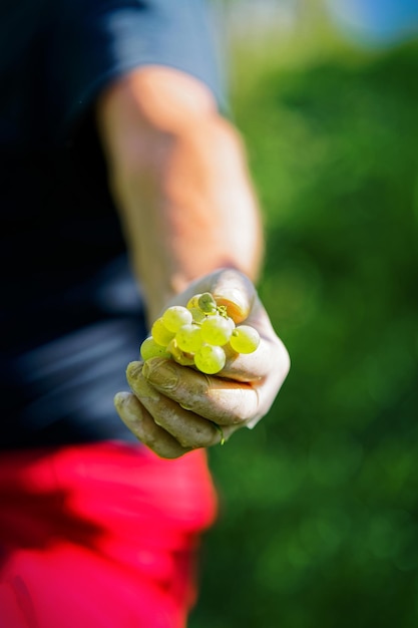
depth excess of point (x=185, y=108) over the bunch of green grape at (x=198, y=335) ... 238 mm
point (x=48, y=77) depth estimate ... 1089 mm
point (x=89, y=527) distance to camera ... 1019 mm
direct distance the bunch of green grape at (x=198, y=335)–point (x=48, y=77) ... 396 mm
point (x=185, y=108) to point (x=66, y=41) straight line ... 129 mm
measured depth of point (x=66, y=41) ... 1070 mm
